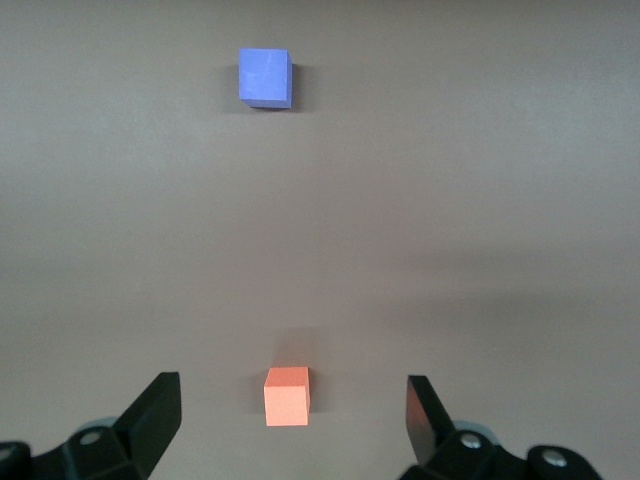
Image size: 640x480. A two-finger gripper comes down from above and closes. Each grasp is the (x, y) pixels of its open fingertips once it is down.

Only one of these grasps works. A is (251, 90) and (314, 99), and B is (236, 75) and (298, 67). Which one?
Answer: B

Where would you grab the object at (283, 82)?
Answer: [[236, 80], [296, 81]]

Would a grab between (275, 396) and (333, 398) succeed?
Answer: No

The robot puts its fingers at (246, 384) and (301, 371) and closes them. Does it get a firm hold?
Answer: No

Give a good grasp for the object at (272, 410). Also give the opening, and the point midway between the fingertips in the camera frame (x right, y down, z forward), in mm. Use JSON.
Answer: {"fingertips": [[261, 394], [315, 394]], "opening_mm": 82, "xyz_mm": [-51, 231, 583]}

